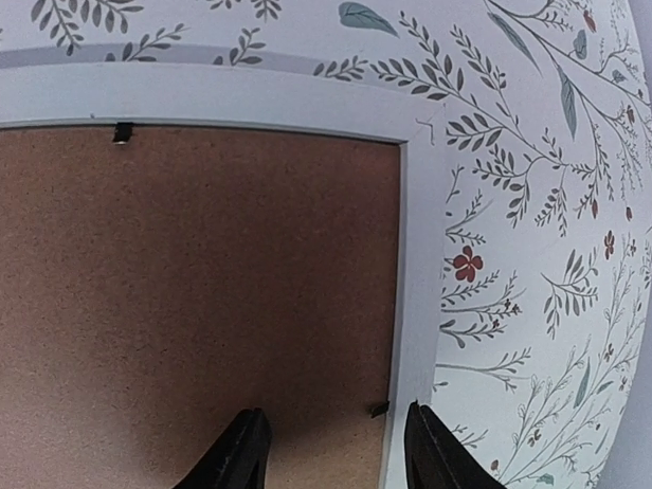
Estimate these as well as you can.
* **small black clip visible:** yes
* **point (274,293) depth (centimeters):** 9.5
